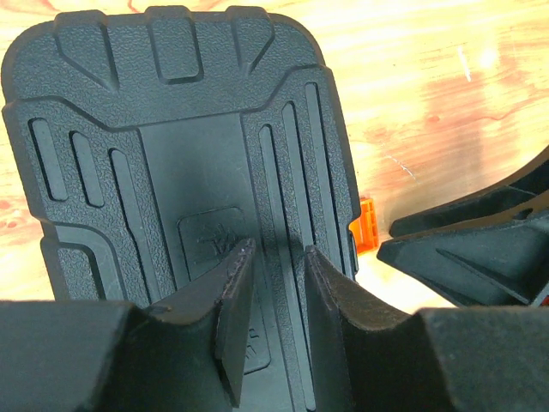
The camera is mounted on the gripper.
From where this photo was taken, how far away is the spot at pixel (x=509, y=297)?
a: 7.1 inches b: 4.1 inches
a
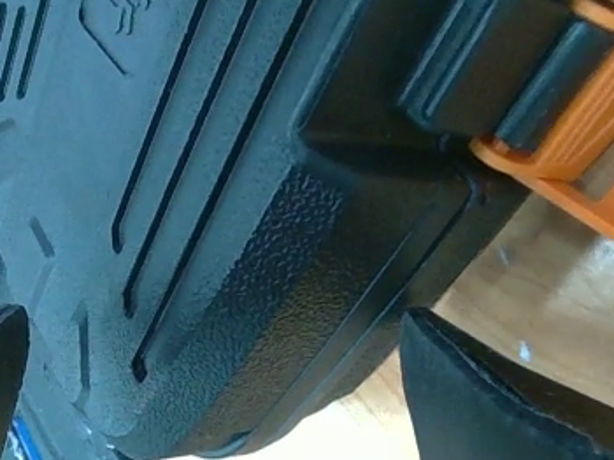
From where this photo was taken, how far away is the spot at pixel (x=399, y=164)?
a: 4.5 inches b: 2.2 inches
a
